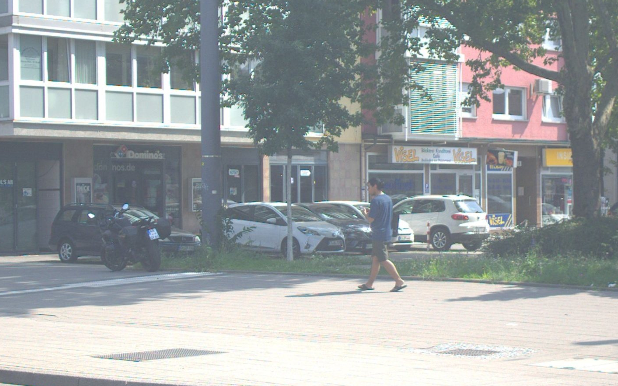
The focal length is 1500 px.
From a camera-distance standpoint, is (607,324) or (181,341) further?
(607,324)

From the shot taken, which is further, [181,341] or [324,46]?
[324,46]

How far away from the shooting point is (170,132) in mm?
42354

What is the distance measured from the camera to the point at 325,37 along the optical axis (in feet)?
95.1

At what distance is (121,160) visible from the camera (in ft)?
141

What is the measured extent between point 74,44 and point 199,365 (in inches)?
1123

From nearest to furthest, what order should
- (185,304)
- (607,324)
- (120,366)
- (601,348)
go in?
1. (120,366)
2. (601,348)
3. (607,324)
4. (185,304)

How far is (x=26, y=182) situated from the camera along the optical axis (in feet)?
132

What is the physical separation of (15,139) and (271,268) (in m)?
16.6

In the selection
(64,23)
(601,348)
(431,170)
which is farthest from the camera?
(431,170)

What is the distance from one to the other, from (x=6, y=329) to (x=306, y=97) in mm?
12860

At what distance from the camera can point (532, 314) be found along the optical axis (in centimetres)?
1834

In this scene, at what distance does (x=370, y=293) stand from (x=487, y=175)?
35.6 m

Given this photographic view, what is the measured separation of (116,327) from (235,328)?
55.0 inches

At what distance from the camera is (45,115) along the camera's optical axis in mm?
39116

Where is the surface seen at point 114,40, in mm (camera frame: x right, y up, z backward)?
(-5305, 4134, -40831)

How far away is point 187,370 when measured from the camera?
1253 centimetres

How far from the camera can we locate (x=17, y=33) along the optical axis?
39.9 metres

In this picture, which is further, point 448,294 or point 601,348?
point 448,294

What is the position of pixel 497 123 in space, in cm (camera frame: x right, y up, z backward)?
(707, 260, -5649)

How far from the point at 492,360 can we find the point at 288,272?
448 inches

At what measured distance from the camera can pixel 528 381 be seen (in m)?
12.3

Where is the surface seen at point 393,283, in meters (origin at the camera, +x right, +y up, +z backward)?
(1.29, -1.36, -22.78)
